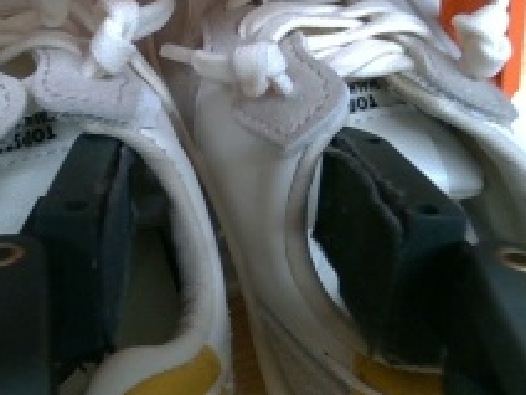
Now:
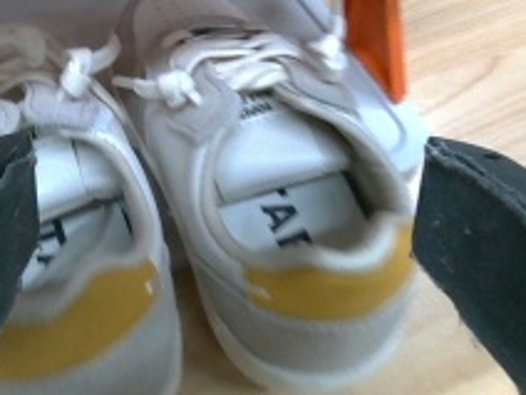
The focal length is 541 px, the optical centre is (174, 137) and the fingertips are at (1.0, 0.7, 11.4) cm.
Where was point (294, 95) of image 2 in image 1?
[423, 92]
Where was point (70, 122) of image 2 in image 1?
[102, 111]
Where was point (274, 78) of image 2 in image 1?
[390, 64]
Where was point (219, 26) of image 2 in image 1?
out of view
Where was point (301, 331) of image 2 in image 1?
out of view
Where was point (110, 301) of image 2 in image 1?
out of view
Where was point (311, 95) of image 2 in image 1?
[452, 95]
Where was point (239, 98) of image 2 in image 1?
[346, 89]
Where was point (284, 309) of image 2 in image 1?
out of view
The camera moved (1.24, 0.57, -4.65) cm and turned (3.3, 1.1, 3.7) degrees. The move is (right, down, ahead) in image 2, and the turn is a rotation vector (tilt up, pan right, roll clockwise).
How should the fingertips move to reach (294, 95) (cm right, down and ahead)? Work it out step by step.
Match in image 1: (423, 92)
Lens distortion: small
Corrected for the turn = (423, 92) rotated by (-3.3, -1.1, -3.7) degrees = (407, 108)
Parallax in x = 407 - 294 = 113 px
Pixels from centre = 407 - 174 = 233 px
Depth = (focal length * move right - pixels from centre * move ahead) / parallax = (541 * 1.24 - 233 * (-4.65)) / 113 = (670.84 - (-1083.45)) / 113 = 1754.29 / 113 = 15.5 cm
Right of the camera = (x - centre x) * depth / focal length = (294 - 174) * 15.5 / 541 = 3.4 cm
Down from the camera = (y - centre y) * depth / focal length = (95 - 137) * 15.5 / 541 = -1.2 cm
Offset = (right, down, depth) - fingertips = (3.4, -1.2, 15.5) - (1.0, 0.7, 11.4) = (2.4, -1.9, 4.1) cm
Would the fingertips close on that exact spot? no
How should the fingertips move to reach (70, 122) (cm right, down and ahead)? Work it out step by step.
Match in image 1: (102, 111)
Lens distortion: small
Corrected for the turn = (102, 111) rotated by (-3.3, -1.1, -3.7) degrees = (91, 147)
Parallax in y = 147 - 122 = 25 px
Pixels from centre = 147 - 137 = 10 px
Depth = (focal length * move down - pixels from centre * move ahead) / parallax = (541 * 0.57 - 10 * (-4.65)) / 25 = (308.37 - (-46.5)) / 25 = 354.87 / 25 = 14.2 cm
Right of the camera = (x - centre x) * depth / focal length = (70 - 174) * 14.2 / 541 = -2.7 cm
Down from the camera = (y - centre y) * depth / focal length = (122 - 137) * 14.2 / 541 = -0.4 cm
Offset = (right, down, depth) - fingertips = (-2.7, -0.4, 14.2) - (1.0, 0.7, 11.4) = (-3.7, -1.1, 2.8) cm
Would the fingertips close on that exact spot? no
